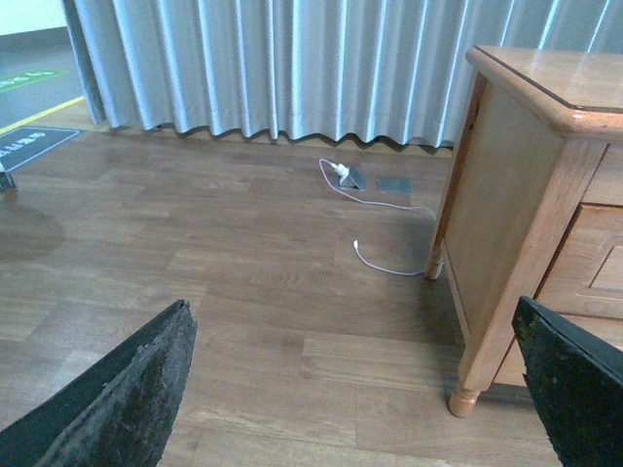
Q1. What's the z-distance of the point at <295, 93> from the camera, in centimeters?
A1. 160.0 centimeters.

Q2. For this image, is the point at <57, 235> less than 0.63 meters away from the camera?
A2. No.

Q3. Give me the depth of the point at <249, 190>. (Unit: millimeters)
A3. 1340 millimeters.

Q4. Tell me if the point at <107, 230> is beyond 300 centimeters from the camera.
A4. No.

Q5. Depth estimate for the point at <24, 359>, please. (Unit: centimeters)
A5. 74.6 centimeters.

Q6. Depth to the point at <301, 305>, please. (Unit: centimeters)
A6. 89.0 centimeters.

